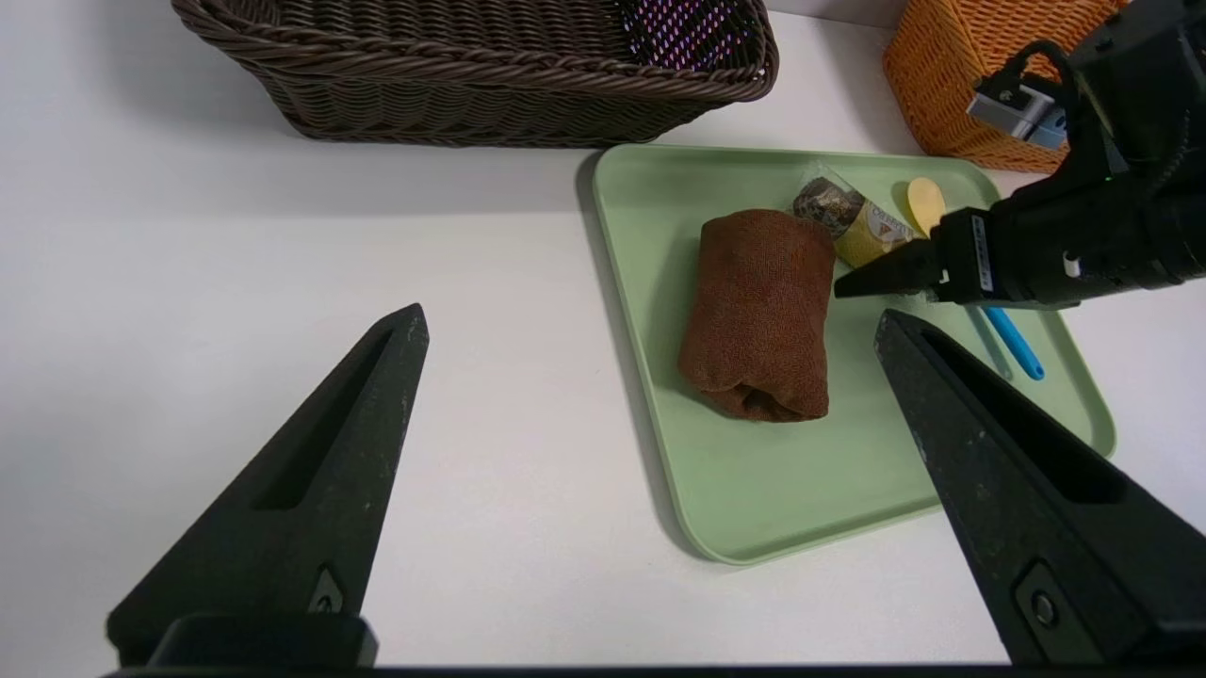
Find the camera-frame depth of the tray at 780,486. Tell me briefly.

The depth is 13.8 inches.

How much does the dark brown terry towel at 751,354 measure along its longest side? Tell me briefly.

4.8 inches or so.

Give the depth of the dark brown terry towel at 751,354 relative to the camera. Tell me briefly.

The depth is 12.4 inches.

